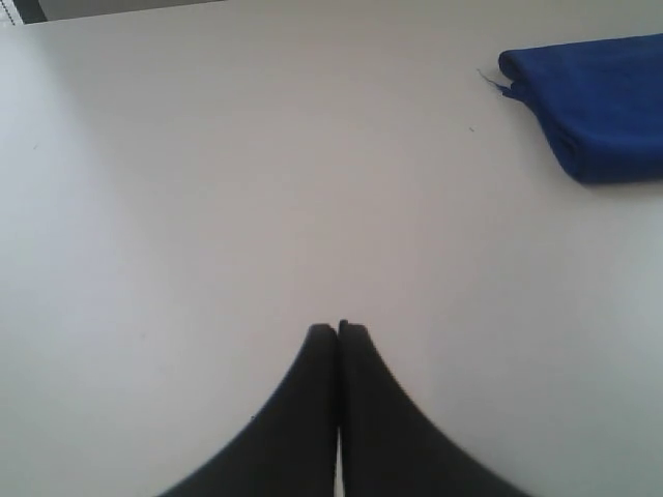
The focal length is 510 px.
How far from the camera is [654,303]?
26.8 centimetres

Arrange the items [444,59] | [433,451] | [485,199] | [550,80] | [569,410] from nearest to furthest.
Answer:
[433,451]
[569,410]
[485,199]
[550,80]
[444,59]

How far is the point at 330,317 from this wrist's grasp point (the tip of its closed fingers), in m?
0.158

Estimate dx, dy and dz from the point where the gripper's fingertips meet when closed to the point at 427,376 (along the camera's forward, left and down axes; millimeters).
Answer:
(127, -45, 41)

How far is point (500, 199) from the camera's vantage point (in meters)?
0.339

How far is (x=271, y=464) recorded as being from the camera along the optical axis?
65mm

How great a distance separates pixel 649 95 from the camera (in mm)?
389

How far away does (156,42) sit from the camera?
58.0cm

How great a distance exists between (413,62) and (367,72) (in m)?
0.048

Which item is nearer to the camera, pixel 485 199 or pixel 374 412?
pixel 374 412

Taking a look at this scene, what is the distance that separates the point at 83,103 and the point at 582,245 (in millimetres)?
443

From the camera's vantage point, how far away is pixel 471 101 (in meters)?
0.432

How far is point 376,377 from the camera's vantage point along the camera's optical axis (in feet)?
0.297

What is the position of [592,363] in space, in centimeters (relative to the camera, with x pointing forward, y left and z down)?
(24.5, -12.5, 6.6)

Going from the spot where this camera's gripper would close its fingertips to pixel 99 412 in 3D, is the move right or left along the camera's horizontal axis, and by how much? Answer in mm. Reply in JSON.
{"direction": "left", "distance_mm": 112}

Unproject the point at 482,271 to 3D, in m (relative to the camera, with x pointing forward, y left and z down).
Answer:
(0.293, -0.087, 0.026)

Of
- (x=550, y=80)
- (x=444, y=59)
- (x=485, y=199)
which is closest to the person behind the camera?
(x=485, y=199)

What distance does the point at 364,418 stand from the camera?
3.06 inches

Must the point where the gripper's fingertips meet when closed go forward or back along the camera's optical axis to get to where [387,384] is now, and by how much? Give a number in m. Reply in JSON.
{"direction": "back", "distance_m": 0.031}

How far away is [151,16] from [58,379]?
515 millimetres

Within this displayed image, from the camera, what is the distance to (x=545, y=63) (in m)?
0.431

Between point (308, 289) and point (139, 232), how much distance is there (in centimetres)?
13.0

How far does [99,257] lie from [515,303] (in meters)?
0.253

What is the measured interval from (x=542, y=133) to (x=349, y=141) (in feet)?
0.482

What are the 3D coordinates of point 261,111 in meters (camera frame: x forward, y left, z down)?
(0.452, 0.060, -0.101)

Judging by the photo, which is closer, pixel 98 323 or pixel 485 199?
pixel 98 323

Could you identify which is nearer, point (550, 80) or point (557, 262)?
point (557, 262)
